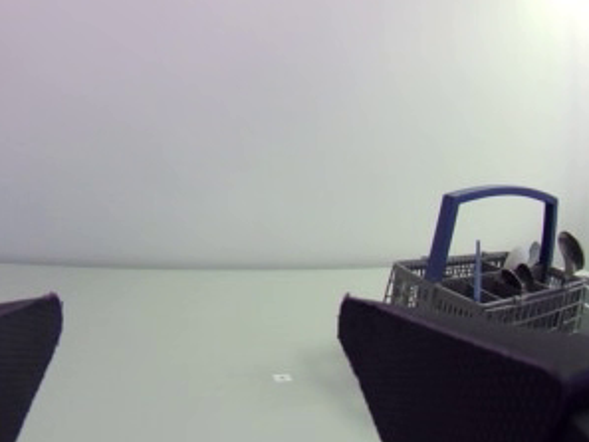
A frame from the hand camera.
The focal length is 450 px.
Depth of pixel (258, 375) from the viewer (mm)?
=> 464 millimetres
What's the camera depth reading for pixel (284, 407) (mm)?
=> 411 millimetres
does pixel (391, 363) sit closer to the lens than pixel (242, 215) does
(Y/N)
=> Y
Using depth, how far is pixel (284, 407) from pixel (56, 207) (mm)?
=> 545 millimetres
Which of pixel (457, 58) and pixel (56, 207) is at the greater distance from the camera?
=> Pixel (457, 58)
